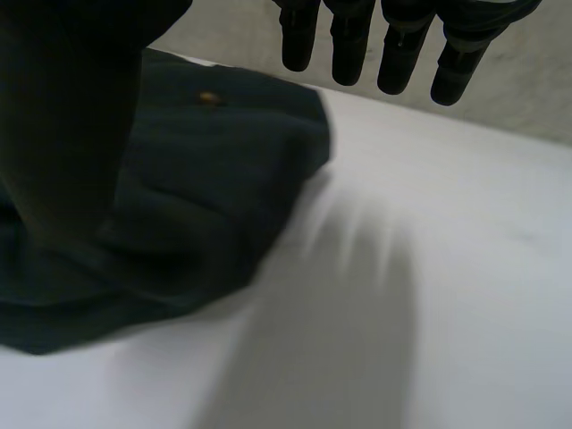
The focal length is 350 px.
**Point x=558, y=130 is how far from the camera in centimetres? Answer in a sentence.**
Relative to the camera, point x=558, y=130 sits at a depth of 56.7 centimetres.

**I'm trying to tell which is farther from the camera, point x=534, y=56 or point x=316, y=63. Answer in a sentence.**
Between point x=316, y=63 and point x=534, y=56, the one that lies farther from the camera is point x=316, y=63.

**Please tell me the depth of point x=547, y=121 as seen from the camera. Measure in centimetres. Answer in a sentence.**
Along the camera's viewing axis, point x=547, y=121 is 56.6 centimetres out.

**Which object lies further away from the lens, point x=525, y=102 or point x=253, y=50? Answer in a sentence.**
As for point x=525, y=102 and point x=253, y=50, the farther away is point x=253, y=50.

